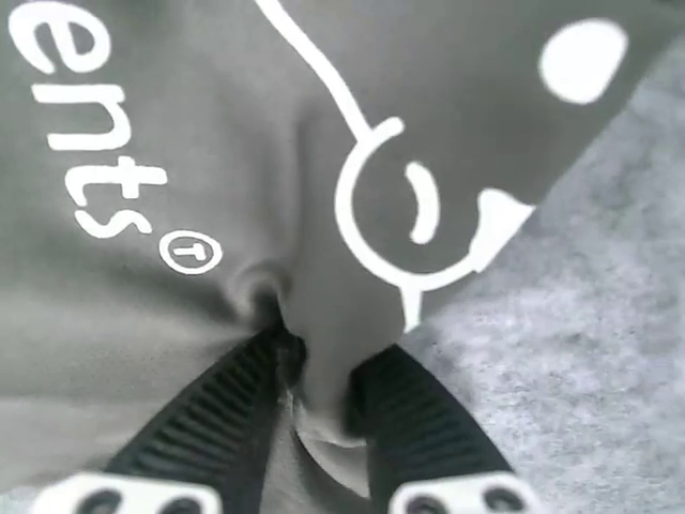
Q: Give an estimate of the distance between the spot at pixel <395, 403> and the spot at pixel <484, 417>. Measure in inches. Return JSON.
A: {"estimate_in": 2}
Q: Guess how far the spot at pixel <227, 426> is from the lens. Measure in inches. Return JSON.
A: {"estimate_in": 4}
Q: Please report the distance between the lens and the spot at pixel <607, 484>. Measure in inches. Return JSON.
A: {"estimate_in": 7}
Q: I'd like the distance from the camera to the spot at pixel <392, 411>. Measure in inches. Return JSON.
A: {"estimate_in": 4}
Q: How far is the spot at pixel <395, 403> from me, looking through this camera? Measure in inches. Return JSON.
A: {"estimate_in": 4}
